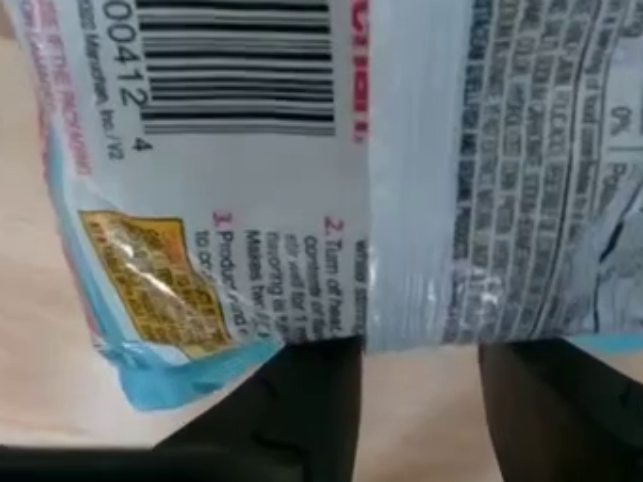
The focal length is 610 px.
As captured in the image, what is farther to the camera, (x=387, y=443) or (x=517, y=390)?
(x=387, y=443)

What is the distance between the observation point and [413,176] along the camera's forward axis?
66 millimetres

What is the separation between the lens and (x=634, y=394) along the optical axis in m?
0.068

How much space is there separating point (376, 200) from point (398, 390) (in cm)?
8.4

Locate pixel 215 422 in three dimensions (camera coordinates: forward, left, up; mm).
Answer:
(65, 11, -19)

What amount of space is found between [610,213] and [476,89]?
0.023 m

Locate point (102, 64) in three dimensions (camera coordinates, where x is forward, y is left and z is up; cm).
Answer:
(6.2, 2.2, 1.8)

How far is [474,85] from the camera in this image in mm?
60

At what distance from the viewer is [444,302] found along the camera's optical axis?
0.076 meters

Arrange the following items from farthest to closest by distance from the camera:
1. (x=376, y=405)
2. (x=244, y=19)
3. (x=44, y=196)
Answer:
(x=376, y=405)
(x=44, y=196)
(x=244, y=19)

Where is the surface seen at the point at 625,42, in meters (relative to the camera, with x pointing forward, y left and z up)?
(0.057, -0.030, 0.019)

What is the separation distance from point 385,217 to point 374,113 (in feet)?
0.041

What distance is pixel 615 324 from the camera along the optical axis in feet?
0.262

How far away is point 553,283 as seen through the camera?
7.4 cm

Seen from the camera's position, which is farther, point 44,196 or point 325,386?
point 44,196

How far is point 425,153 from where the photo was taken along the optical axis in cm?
6.5

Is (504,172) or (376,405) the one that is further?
(376,405)

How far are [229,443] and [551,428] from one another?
3.8cm

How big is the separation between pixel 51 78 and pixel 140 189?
1.4 centimetres

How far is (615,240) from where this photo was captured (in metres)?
0.071

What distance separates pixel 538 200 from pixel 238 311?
3.9cm

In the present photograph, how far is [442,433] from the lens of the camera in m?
0.149

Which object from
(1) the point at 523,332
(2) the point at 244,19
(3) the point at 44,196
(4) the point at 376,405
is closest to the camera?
(2) the point at 244,19
